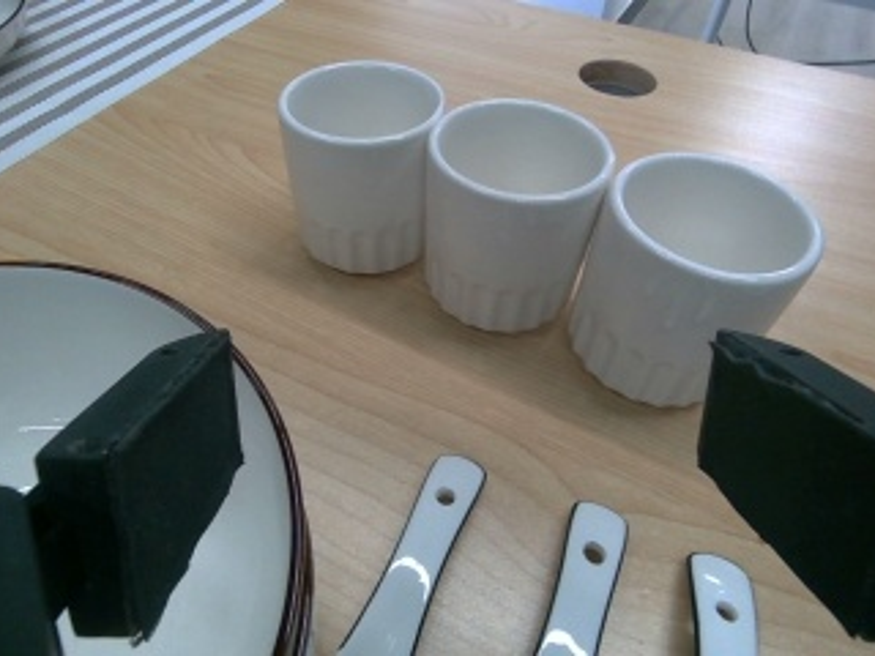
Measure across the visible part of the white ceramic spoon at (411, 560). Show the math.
Real size: about 1.4 cm
Opposite edges: (395, 552), (439, 575)
Apparent size = sqrt((439 - 395)^2 + (575 - 552)^2) = 50 px
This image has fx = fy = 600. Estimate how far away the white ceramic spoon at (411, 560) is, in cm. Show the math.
Distance from the camera = focal length * real size / apparent size = 600 * 1.4 / 50 = 16.8 cm
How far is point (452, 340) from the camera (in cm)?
23.4
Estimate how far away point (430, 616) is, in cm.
16.8
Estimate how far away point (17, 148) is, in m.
0.310
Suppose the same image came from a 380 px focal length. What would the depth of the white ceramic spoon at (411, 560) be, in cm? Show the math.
Distance from the camera = focal length * real size / apparent size = 380 * 1.4 / 50 = 10.6 cm
